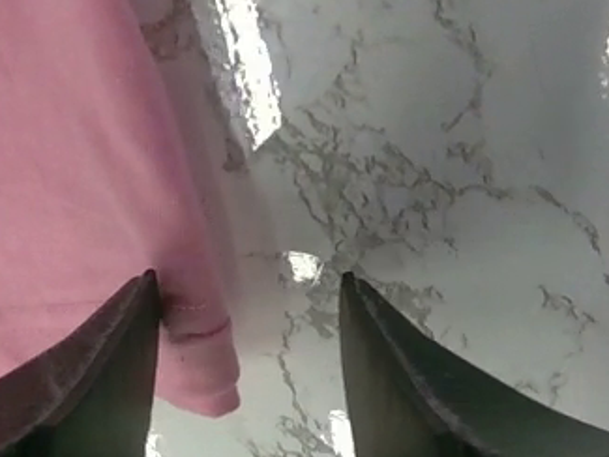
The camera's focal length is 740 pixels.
Which object lies further away from the lens, point [201, 287] or point [518, 439]? Format: JSON
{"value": "point [201, 287]"}
camera to point [491, 139] distance pls
(in centimetres) Format: JSON
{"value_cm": 13.9}
Need depth of point [128, 87] from the camera. (in centimetres) Format: JSON
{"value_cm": 14.4}
Looking at this photo, what's the depth of point [345, 242], in centimetres? Format: JSON
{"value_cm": 15.6}
Is distance camera to point [469, 255] smaller than 9 cm? Format: JSON
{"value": false}
What's the range from the camera to point [388, 57], in centimetres? Format: JSON
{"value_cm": 13.7}
